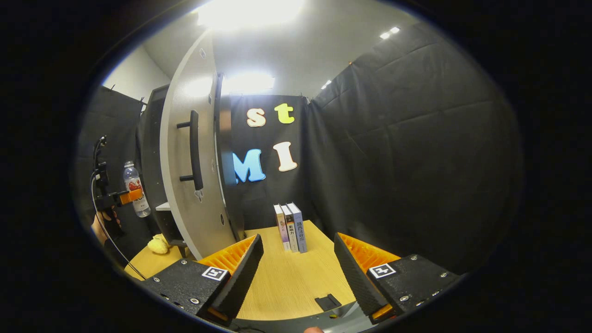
Input: I'd like to know the distance between pixel (183,130) and pixel (320,251). I need it in millimetres.
Output: 717mm
Input: For the log: distance between pixel (305,228) and pixel (408,140) in millimetres?
Output: 796mm
Input: Length of the straight line joining pixel (266,200) and pixel (306,107) in millimetres?
Output: 1130mm
